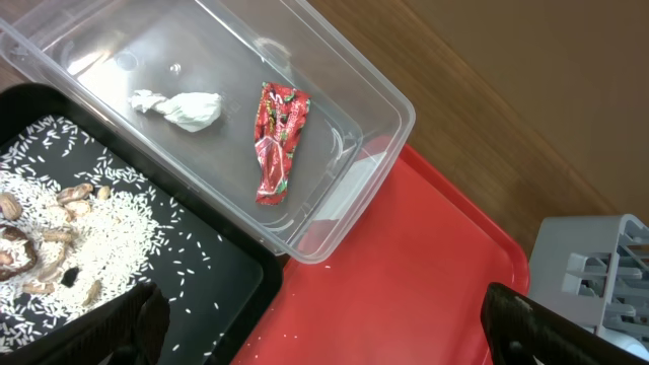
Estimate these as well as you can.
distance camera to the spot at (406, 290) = 38.7 cm
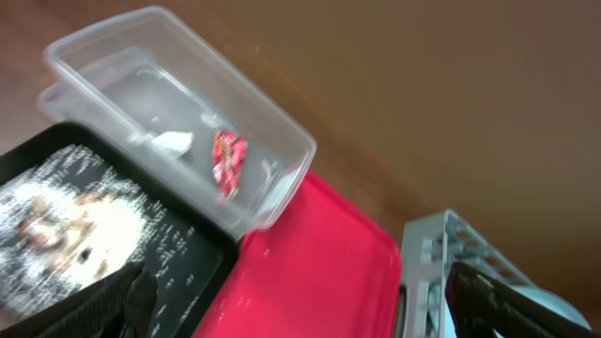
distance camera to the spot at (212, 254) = 41.7 cm
